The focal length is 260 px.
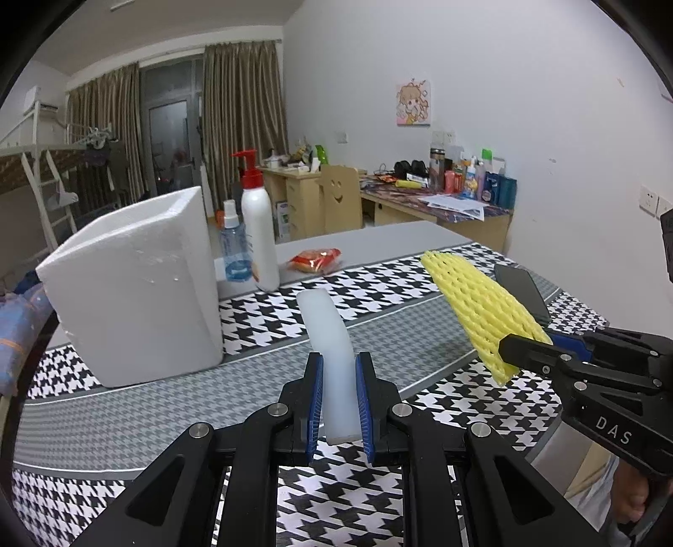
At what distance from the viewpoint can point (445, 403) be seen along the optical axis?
20.5cm

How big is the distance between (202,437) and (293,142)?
3674 mm

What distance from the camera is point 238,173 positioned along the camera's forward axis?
3.149 meters

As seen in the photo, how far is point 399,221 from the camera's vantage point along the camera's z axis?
0.930 metres

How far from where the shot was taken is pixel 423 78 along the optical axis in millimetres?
1076

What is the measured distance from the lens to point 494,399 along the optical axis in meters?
0.200

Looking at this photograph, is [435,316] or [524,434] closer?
[524,434]

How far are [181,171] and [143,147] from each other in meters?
0.735

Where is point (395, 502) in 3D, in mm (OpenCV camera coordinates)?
(39, 145, 134)

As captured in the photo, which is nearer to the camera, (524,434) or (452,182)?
(524,434)

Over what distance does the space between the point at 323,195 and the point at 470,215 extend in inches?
34.17

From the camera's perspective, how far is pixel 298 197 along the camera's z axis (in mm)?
1809

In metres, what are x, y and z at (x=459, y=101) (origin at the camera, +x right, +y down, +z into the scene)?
(0.633, -0.999, 0.964)

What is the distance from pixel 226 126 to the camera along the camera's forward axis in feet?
9.072

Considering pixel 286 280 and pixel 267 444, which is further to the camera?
pixel 286 280

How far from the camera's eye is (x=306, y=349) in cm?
27.0

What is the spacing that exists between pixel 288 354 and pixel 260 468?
0.213 m
